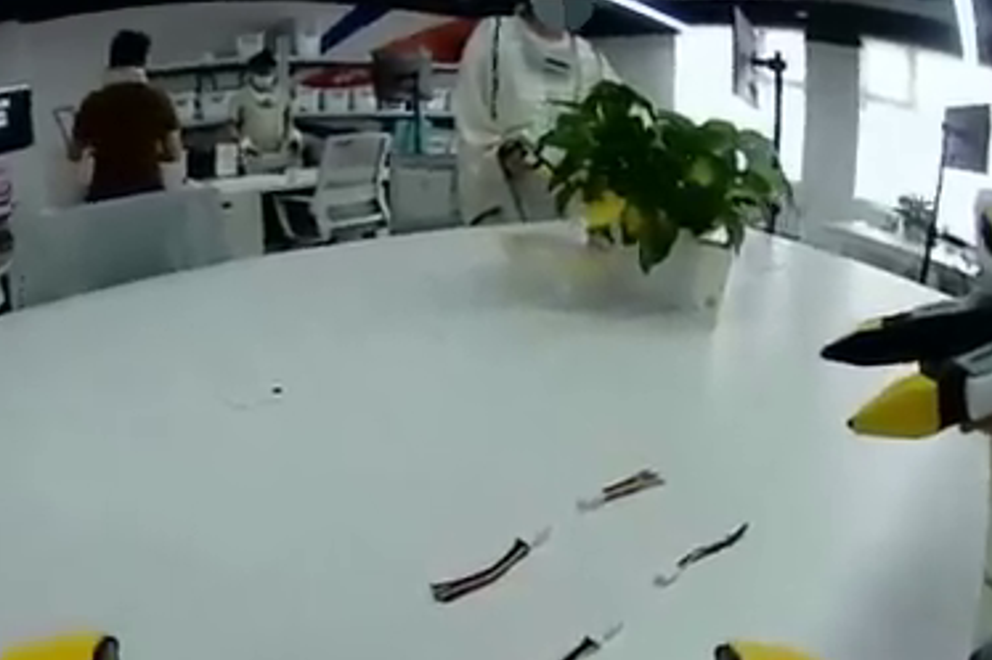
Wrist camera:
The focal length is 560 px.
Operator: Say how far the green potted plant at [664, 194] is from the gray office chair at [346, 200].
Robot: 2434 mm
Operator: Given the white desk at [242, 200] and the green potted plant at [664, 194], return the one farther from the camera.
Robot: The white desk
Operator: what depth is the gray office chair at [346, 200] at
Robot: 2862 mm
